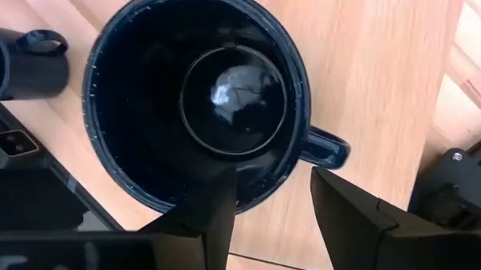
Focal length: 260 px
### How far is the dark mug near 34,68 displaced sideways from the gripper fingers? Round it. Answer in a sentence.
I need to move sideways to line up with the dark mug near 34,68, and the move is 28cm to the left.

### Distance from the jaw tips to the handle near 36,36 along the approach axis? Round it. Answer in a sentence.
The gripper's remaining advance to be level with the handle near 36,36 is 22cm.

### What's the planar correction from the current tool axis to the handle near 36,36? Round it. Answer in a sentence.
Lining up the fingers on the handle near 36,36 means moving them 27cm to the left and 6cm up.

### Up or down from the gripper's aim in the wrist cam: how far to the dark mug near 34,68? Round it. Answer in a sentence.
The TCP, moving up or down in the tool frame to center on the dark mug near 34,68, needs to go 2cm up.

